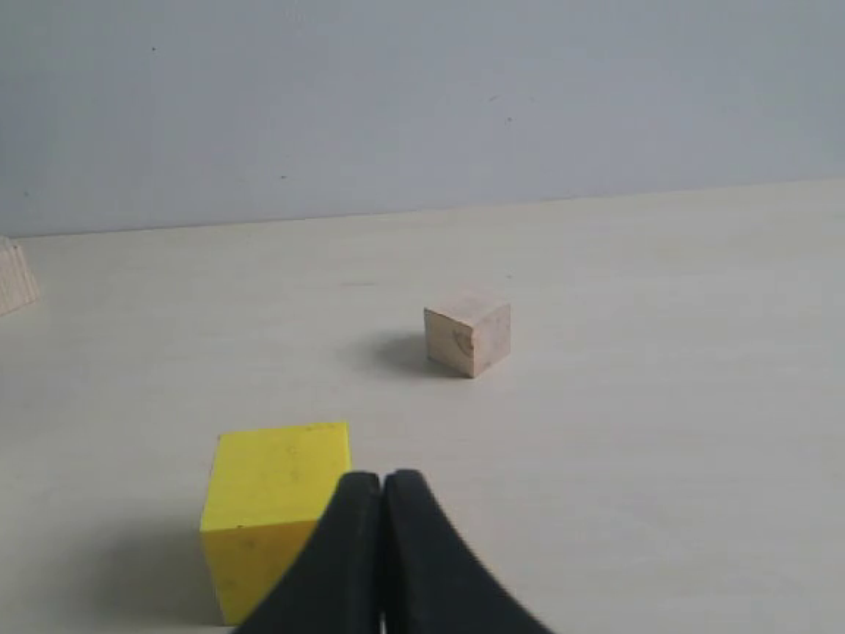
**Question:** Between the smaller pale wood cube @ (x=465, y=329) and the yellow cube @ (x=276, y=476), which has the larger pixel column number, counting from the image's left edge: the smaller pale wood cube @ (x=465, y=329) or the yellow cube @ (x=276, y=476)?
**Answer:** The smaller pale wood cube

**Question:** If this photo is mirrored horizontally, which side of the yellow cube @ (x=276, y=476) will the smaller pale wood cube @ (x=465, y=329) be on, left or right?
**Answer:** Left

